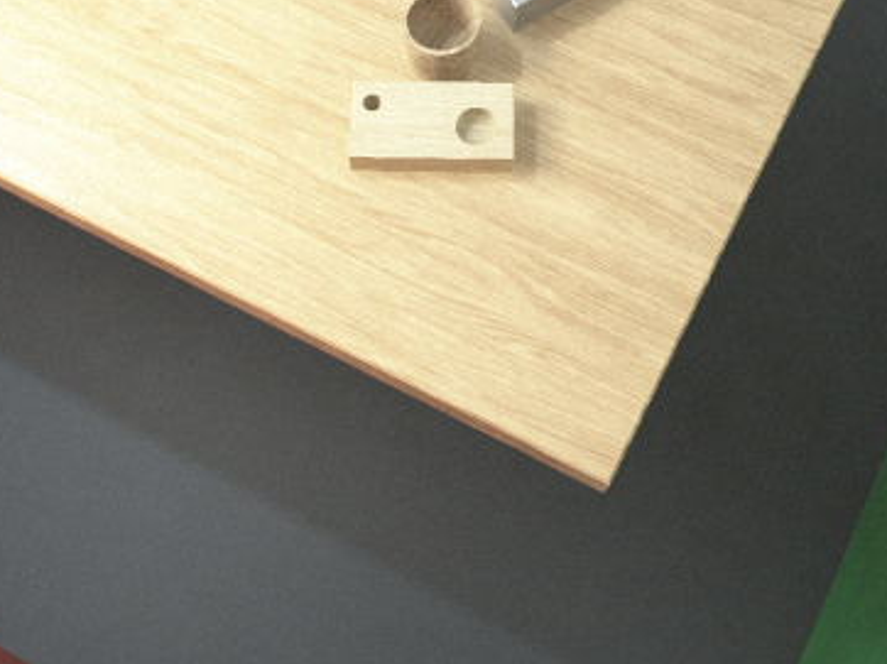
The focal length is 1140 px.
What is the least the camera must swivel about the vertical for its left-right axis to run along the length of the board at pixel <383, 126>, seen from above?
about 2 degrees
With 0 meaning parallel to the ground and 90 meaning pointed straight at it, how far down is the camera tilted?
about 72 degrees
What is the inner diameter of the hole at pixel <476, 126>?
about 2.7 cm
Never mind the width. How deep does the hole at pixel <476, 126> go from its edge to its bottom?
about 1.0 cm
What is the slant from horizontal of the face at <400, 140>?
about 0 degrees
